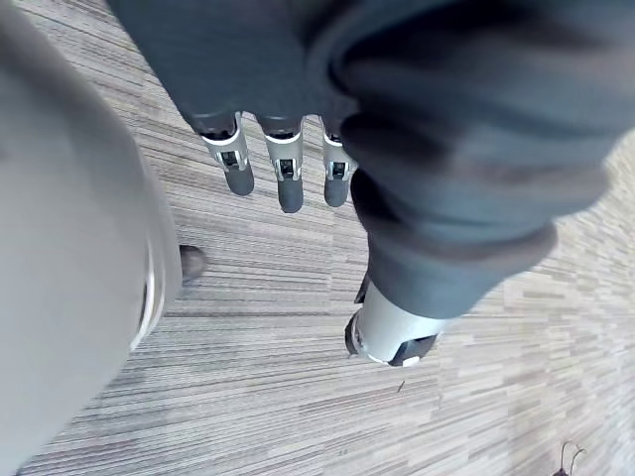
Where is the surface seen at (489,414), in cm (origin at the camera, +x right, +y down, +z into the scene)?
(64.2, 64.2, 117.6)

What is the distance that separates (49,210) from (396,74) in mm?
139

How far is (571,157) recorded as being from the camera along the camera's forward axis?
2.00 inches

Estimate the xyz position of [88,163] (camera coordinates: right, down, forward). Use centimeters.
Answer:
(-10.8, -3.9, 13.8)

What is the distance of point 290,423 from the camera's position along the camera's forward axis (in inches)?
27.43

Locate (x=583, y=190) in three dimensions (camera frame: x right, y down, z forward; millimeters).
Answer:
(50, -11, 58)

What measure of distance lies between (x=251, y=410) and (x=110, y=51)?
74.4cm

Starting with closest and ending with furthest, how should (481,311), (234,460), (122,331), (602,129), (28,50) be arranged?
1. (602,129)
2. (28,50)
3. (122,331)
4. (234,460)
5. (481,311)

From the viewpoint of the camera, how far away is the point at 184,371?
0.579 meters

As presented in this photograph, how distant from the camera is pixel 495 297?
4.110ft

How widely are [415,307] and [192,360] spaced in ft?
1.978

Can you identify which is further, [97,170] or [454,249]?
[97,170]

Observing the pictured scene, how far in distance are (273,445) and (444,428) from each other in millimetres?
636

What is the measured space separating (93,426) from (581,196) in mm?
687

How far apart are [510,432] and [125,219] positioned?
1612 mm

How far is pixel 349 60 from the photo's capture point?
0.049m

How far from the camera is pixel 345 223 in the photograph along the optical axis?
0.820 meters

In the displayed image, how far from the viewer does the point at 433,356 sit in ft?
3.279

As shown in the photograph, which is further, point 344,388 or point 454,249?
point 344,388

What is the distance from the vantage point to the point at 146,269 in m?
0.183

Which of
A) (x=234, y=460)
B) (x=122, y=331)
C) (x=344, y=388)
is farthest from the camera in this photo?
(x=344, y=388)

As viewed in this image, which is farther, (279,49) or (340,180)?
(340,180)

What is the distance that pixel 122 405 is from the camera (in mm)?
522
